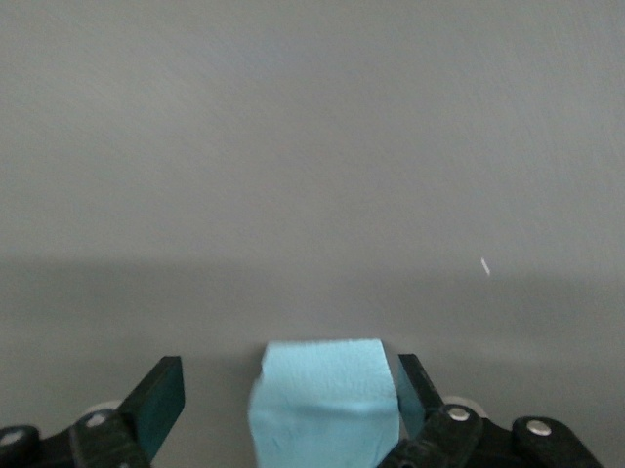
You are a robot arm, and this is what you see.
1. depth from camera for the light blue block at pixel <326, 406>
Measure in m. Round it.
The camera is 0.17 meters from the light blue block at pixel <326, 406>.
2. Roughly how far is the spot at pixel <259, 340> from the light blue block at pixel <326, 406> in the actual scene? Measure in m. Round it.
About 0.05 meters, straight-line.
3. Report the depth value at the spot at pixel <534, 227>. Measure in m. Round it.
That's 0.18 meters.
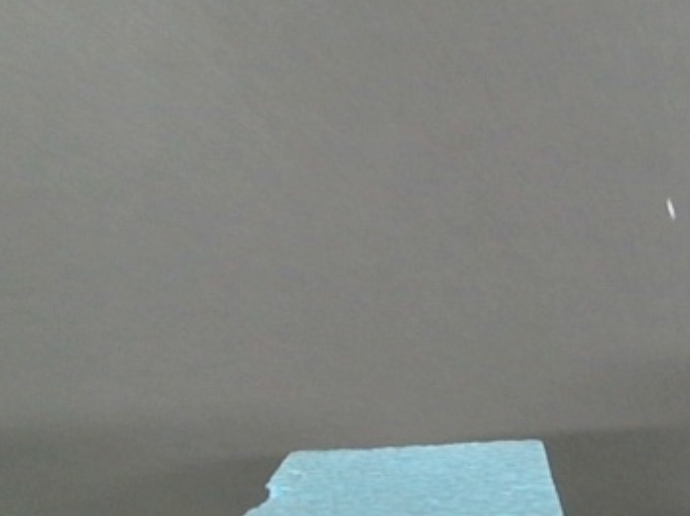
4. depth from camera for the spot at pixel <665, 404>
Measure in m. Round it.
The camera is 0.25 meters from the spot at pixel <665, 404>.
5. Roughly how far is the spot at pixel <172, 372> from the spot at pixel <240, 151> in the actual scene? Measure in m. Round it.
About 0.08 meters, straight-line.
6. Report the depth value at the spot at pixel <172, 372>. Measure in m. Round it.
That's 0.27 meters.
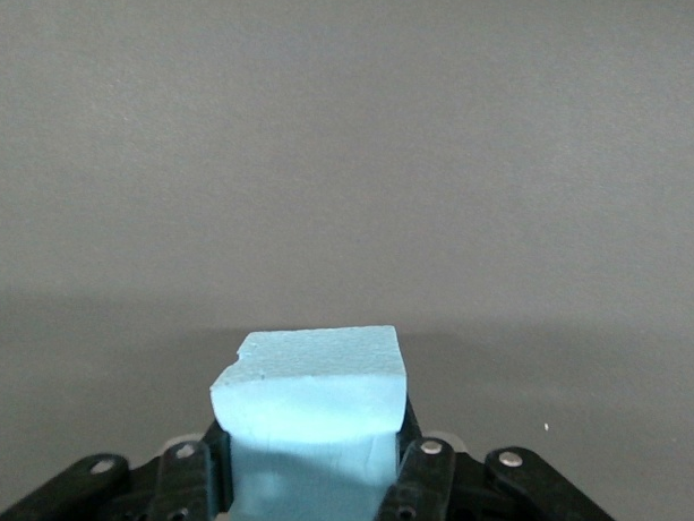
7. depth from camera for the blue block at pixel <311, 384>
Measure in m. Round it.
The camera is 0.12 meters from the blue block at pixel <311, 384>.
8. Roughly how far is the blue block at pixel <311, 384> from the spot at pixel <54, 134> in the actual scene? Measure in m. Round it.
About 0.20 meters, straight-line.
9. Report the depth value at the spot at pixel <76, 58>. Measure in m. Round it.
That's 0.22 meters.
